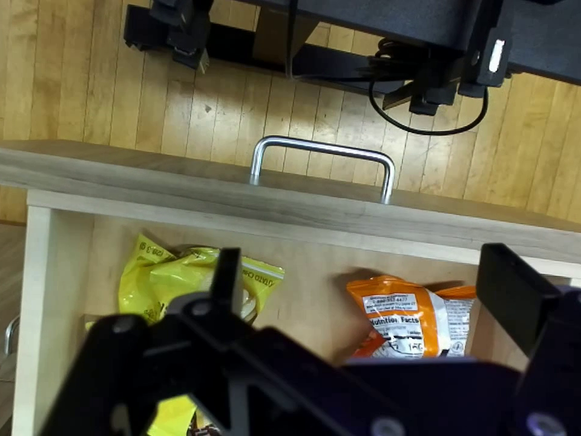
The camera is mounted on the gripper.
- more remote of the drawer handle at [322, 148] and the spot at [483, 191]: spot at [483, 191]
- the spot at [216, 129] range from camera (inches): 40.3
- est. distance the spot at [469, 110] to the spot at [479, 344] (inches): 32.9
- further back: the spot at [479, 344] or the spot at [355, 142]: spot at [355, 142]
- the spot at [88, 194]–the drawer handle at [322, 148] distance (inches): 6.5
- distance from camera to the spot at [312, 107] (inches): 41.1
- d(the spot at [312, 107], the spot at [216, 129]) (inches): 9.2
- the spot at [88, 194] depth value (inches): 9.6
